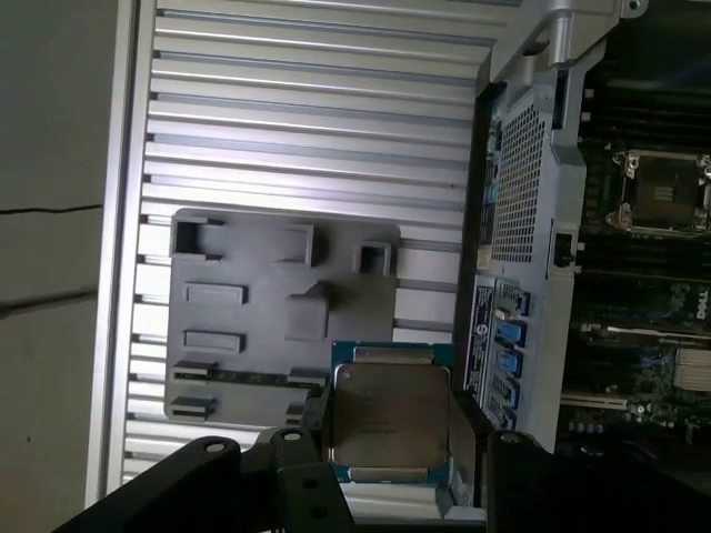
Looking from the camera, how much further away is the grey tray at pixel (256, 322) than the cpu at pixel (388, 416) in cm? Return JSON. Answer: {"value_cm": 26.9}
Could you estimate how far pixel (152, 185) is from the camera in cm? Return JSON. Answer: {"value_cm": 42.9}
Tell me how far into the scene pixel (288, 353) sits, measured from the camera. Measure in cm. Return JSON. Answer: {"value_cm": 42.9}
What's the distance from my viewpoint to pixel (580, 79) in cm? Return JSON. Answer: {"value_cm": 26.7}
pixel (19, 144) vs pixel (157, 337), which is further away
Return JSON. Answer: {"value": "pixel (19, 144)"}
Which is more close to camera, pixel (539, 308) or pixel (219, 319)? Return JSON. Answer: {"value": "pixel (539, 308)"}
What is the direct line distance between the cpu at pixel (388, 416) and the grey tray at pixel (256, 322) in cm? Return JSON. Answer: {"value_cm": 29.0}
